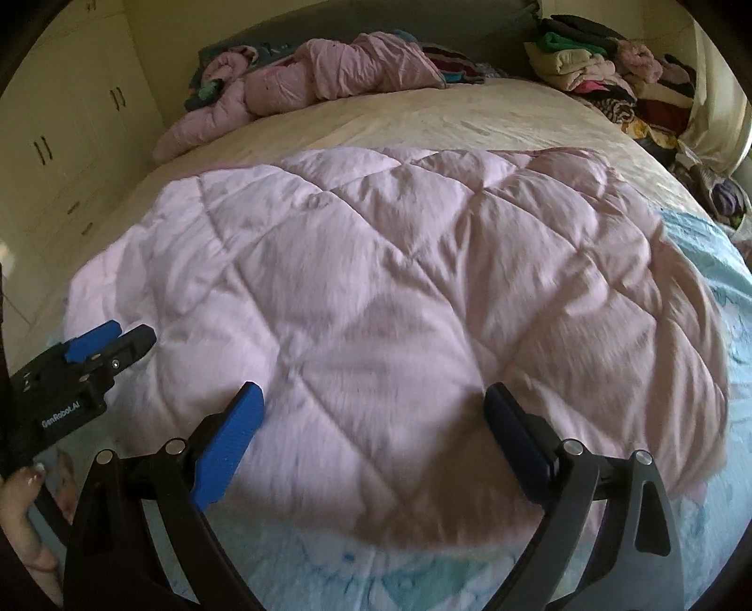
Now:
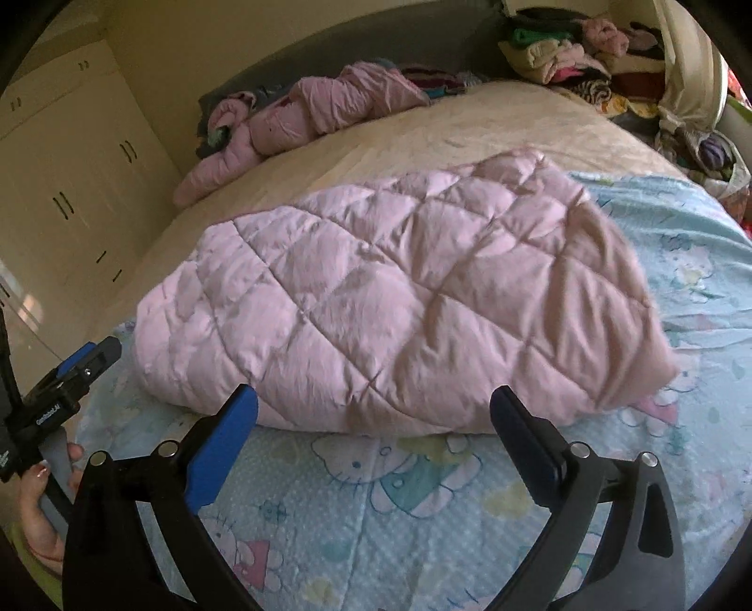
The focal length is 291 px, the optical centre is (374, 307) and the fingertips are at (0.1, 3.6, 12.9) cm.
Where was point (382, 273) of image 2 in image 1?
[428, 317]
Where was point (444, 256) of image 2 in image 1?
[520, 301]
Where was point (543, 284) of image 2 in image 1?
[650, 363]
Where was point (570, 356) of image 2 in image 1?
[663, 461]
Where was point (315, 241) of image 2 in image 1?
[313, 231]
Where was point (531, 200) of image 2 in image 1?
[620, 228]
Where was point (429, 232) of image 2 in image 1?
[502, 255]
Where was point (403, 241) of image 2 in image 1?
[461, 263]
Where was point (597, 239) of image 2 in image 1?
[693, 300]
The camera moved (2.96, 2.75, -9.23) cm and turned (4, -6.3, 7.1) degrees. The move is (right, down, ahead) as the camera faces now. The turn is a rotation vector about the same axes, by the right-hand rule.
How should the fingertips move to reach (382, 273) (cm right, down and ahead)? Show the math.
In image 1: (428, 317)
Lens distortion: small
With the camera's turn undone = (428, 317) rotated by (-4, 6.3, -7.1) degrees = (464, 329)
Parallax in x = 464 - 382 = 82 px
Pixels from centre = 464 - 374 = 90 px
Depth = (focal length · move right - pixels from centre · move ahead) / parallax = (291 · 2.96 - 90 · (-9.23)) / 82 = (861.36 - (-830.7)) / 82 = 1692.06 / 82 = 20.6 cm
Right of the camera = (x - centre x) · depth / focal length = (382 - 374) · 20.6 / 291 = 0.6 cm
Down from the camera = (y - centre y) · depth / focal length = (273 - 307) · 20.6 / 291 = -2.4 cm
From the fingertips = (right, down, depth) - fingertips = (0.6, -2.4, 20.6) - (0.1, 3.6, 12.9) = (0.5, -6.0, 7.7) cm
Between the fingers? no
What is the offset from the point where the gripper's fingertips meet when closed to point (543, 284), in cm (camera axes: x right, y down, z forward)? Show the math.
In image 1: (650, 363)
Lens distortion: too large to triangulate
Estimated depth ≈ 15.8 cm
Right of the camera ≈ 10.5 cm
Down from the camera ≈ -1.4 cm
From the fingertips = (right, down, depth) - fingertips = (10.5, -1.4, 15.8) - (0.1, 3.6, 12.9) = (10.4, -5.0, 2.9) cm
Between the fingers? no
